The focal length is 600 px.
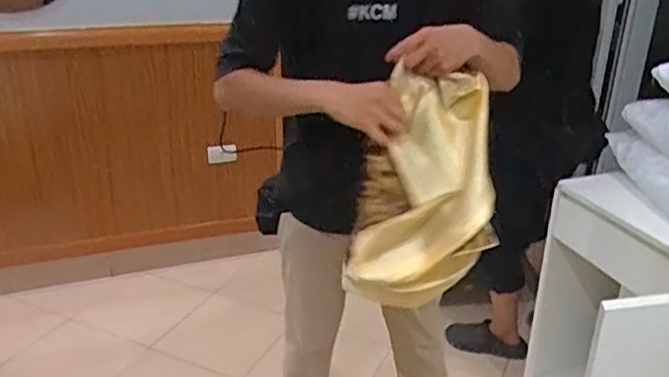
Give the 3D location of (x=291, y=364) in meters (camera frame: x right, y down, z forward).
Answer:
(-0.105, 0.433, 1.483)

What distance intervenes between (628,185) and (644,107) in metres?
0.186

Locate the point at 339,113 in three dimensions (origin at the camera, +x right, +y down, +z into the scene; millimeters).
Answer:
(8, -128, 1029)

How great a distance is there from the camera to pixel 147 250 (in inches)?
86.76

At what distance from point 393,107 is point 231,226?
1518mm

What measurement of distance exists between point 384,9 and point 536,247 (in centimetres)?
101.6

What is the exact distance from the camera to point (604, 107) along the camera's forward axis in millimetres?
1987

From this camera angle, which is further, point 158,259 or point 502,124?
point 158,259

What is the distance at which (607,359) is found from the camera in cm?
118.4

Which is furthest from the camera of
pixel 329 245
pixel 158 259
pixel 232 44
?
pixel 158 259

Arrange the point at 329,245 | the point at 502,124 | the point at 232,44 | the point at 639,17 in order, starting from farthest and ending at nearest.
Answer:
1. the point at 639,17
2. the point at 502,124
3. the point at 329,245
4. the point at 232,44

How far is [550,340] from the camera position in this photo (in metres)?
1.688

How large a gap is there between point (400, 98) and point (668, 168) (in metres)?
0.717

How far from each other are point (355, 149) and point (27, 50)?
2.524 ft

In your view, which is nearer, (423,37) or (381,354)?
(423,37)

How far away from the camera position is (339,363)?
1791mm

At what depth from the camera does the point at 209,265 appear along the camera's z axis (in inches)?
89.26

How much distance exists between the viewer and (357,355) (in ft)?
5.913

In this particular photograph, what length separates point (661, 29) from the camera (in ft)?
6.054

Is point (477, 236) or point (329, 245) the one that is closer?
point (477, 236)

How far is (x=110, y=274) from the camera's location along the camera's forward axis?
7.017 feet

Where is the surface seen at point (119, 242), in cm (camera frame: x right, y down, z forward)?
(-79.4, 20.0, 223.1)

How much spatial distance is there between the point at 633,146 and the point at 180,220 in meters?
1.619
